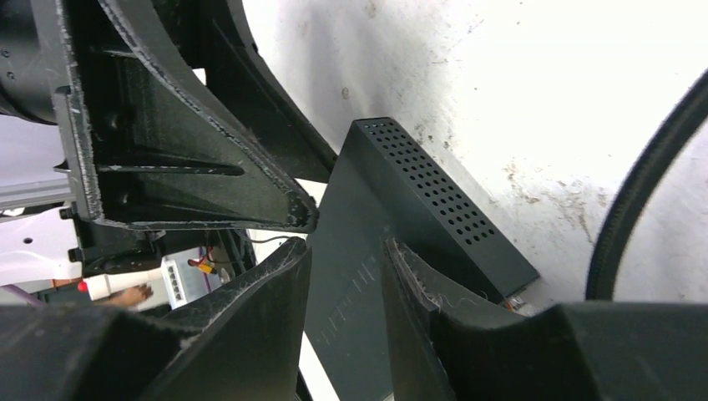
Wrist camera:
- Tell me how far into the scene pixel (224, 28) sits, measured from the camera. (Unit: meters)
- 0.175 meters
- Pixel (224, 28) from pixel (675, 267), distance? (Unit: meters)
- 0.200 meters
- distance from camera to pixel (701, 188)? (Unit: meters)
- 0.096 meters
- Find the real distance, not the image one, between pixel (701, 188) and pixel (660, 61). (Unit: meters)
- 0.036 meters
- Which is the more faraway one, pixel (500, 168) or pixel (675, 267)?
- pixel (500, 168)
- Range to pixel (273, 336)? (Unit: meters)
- 0.084 meters
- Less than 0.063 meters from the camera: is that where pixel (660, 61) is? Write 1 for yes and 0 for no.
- 0
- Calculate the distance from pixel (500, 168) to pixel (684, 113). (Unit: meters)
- 0.056 meters
